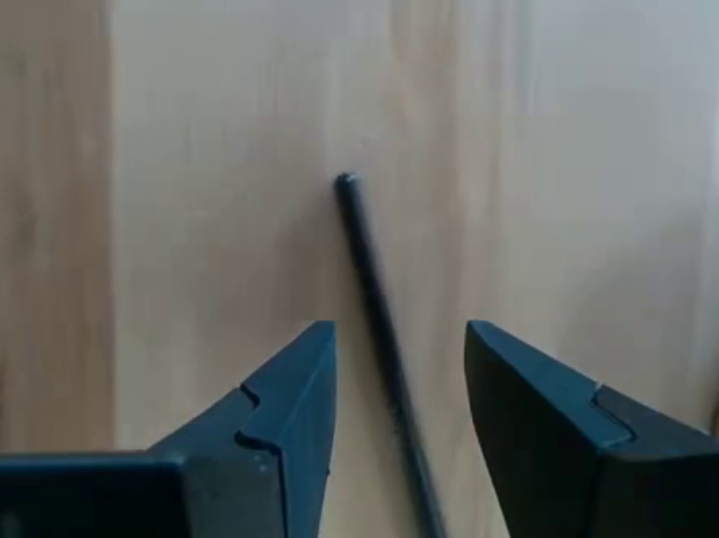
1. How far is the thin dark brush located at column 374, row 305 from the end effector fingertips? In centimetres, please. Roughly is fine.
1 cm.
